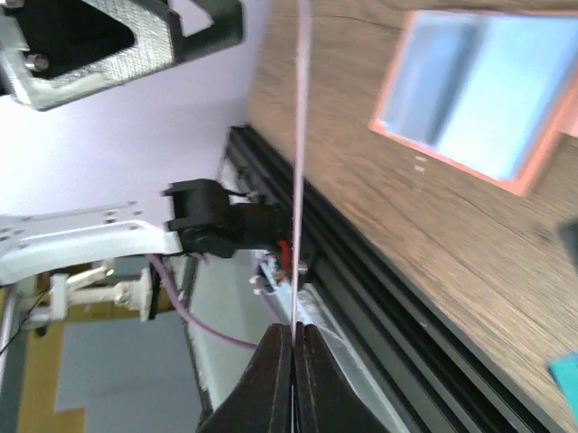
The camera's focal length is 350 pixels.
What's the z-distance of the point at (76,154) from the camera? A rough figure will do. 0.63m.
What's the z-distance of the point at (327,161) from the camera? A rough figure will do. 0.41m.
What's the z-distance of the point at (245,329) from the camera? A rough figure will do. 0.60m.
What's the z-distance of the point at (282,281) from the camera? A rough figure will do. 0.48m.
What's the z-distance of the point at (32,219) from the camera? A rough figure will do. 0.37m.
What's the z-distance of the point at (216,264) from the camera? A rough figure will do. 0.76m.
